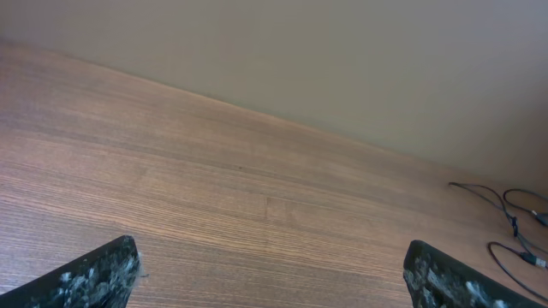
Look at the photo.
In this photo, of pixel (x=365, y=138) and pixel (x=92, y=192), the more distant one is pixel (x=365, y=138).
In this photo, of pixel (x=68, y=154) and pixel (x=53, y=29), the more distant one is pixel (x=53, y=29).
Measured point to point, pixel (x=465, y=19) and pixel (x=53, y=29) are eighty centimetres apart.
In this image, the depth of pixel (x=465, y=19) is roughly fifty-five centimetres.
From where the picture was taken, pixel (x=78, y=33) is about fifty-two centimetres away.
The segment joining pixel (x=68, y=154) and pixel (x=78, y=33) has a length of thirty-two centimetres.
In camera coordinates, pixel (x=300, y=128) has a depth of sixty-three centimetres.
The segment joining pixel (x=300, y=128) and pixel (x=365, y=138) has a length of eighteen centimetres.
